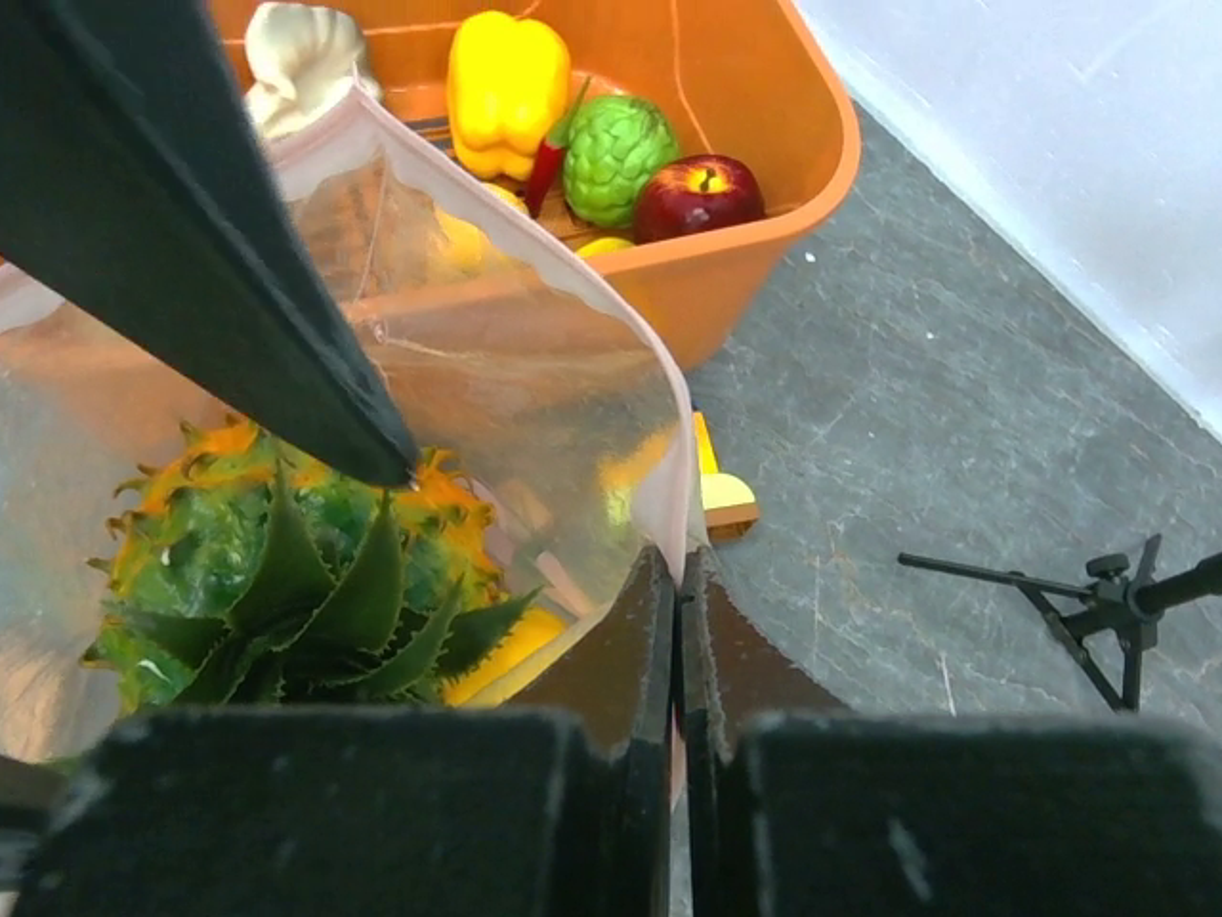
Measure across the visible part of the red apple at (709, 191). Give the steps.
True size ~ 6.4 cm
Endpoints: (636, 207), (757, 181)
Size in the image = sqrt((757 - 636)**2 + (207 - 181)**2) = 124 px
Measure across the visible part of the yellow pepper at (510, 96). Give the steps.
True size ~ 7.0 cm
Endpoints: (445, 96), (569, 96)
Size in the image = 569 - 445 = 124 px
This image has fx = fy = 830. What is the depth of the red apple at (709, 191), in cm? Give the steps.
Depth = focal length * true size / size in the image = 830 * 6.4 / 124 = 42.8 cm
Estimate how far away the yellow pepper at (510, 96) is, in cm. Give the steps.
Depth = focal length * true size / size in the image = 830 * 7.0 / 124 = 46.9 cm
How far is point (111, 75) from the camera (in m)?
0.06
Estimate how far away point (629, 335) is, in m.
0.15
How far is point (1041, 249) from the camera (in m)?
0.62
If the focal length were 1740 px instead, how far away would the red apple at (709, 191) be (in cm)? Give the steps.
Depth = focal length * true size / size in the image = 1740 * 6.4 / 124 = 89.8 cm
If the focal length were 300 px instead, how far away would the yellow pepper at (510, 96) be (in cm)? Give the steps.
Depth = focal length * true size / size in the image = 300 * 7.0 / 124 = 16.9 cm
